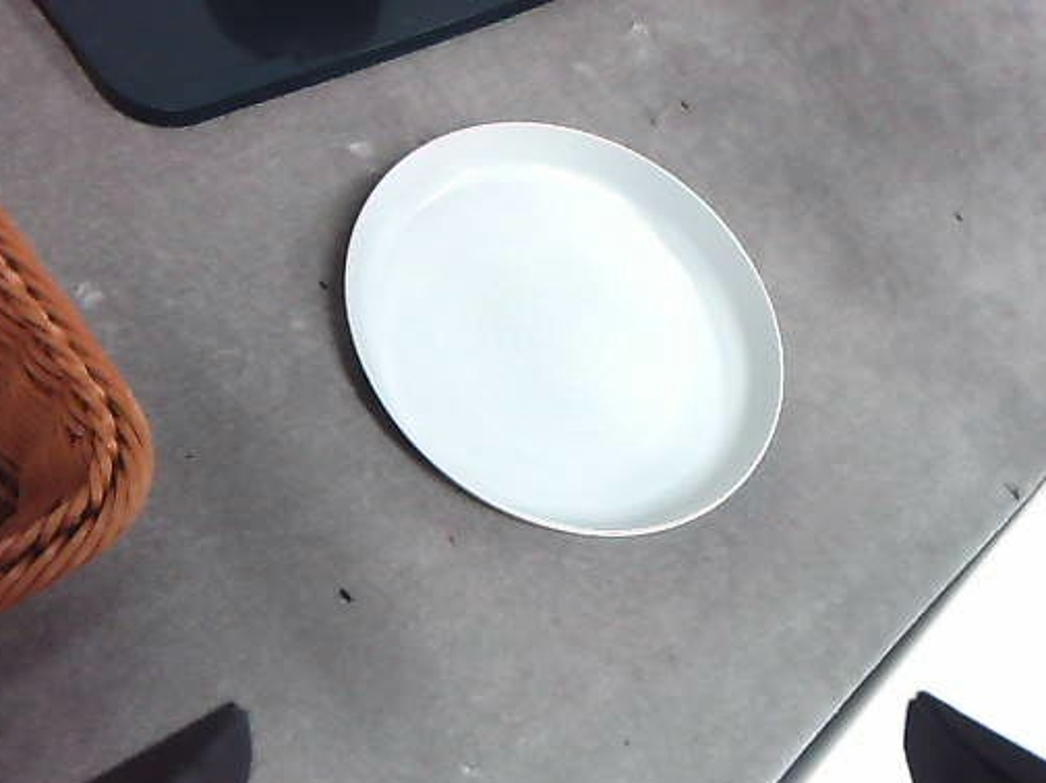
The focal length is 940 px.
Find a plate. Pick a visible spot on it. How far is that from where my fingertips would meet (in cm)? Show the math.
Where the fingertips would meet: pixel (588, 724), depth ≈ 12.3 cm
Plate: pixel (560, 328), depth ≈ 39.2 cm
Forward = object depth − fingertip depth = 39.2 − 12.3 = 26.9 cm
Right of the fingertips ≈ -1.0 cm
Down from the fingertips ≈ -10.1 cm
Total distance = √(forward² + right² + down²) = √(26.9² + (-1.0)² + (-10.1)²) = 28.8 cm
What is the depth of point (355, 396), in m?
0.351
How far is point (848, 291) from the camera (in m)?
0.467
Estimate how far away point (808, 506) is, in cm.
41.1
